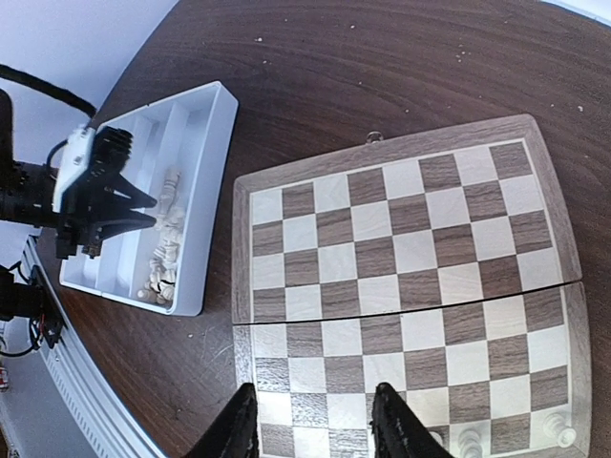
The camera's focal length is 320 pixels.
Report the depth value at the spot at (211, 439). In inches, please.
2.4
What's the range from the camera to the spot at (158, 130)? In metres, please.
0.431
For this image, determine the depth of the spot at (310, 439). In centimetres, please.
22.0
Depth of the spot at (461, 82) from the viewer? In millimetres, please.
280
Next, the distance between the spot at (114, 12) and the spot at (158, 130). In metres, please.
0.406
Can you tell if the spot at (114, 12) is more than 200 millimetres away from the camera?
yes
